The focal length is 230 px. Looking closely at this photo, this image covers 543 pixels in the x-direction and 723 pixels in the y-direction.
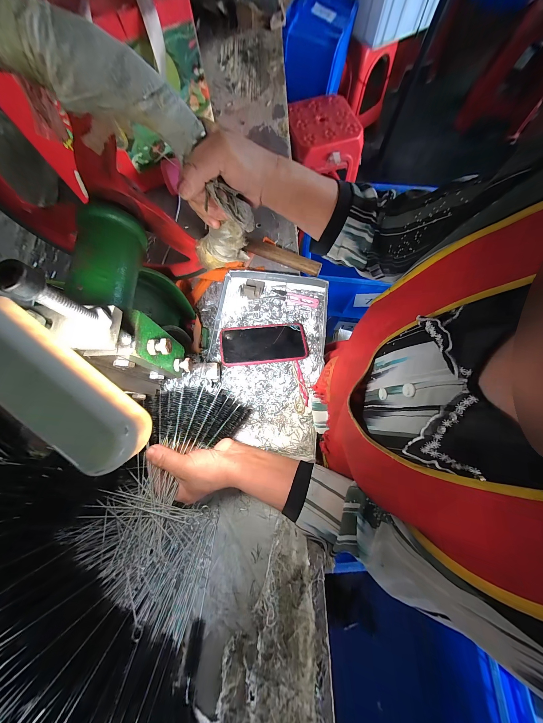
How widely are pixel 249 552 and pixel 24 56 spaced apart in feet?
1.852

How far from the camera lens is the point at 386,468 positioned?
222mm

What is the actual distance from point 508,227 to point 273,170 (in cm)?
21.3

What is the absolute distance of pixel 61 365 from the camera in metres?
0.085

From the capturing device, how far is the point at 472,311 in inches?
6.80

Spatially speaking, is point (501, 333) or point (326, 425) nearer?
point (501, 333)

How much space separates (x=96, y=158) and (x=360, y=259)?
32.7cm

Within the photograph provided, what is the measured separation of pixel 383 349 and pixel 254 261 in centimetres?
37.0

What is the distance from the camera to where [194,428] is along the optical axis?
1.004 ft

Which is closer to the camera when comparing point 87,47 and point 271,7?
point 87,47

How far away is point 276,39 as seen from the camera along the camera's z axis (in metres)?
0.724

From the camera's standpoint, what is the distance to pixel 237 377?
0.419 meters

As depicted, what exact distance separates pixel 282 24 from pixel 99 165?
3.546 feet

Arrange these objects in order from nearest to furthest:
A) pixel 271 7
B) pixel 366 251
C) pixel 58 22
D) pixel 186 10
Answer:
pixel 58 22 → pixel 366 251 → pixel 186 10 → pixel 271 7

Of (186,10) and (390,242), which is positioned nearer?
(390,242)

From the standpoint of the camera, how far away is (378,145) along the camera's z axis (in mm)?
1555

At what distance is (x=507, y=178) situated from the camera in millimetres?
181

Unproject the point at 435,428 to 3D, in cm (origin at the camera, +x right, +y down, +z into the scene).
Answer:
(12.3, 5.0, 17.1)

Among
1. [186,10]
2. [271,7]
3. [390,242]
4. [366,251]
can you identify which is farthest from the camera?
[271,7]

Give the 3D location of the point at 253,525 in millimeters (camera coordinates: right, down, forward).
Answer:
(-30, 270, 376)

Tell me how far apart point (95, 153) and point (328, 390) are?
0.375 metres

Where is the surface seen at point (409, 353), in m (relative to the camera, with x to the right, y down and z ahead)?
(0.128, -0.008, 0.212)

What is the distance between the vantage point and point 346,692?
662 millimetres
